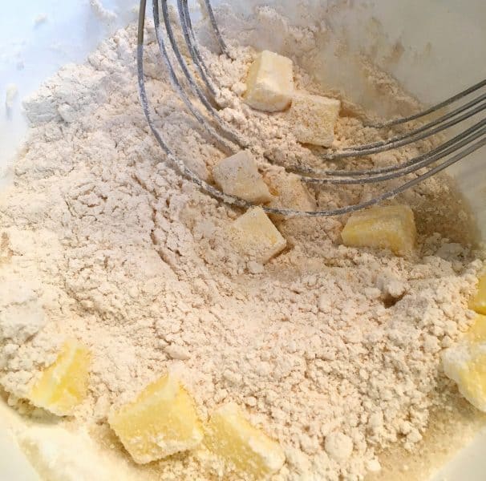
<question>How far should the jaws open to grab the butter cube seen at (158,422)? A rough figure will do.</question>
<answer>2 cm.</answer>
<question>Guess how far the butter cube seen at (158,422) is from the lens. A rough figure will do.</question>
<answer>16 cm.</answer>
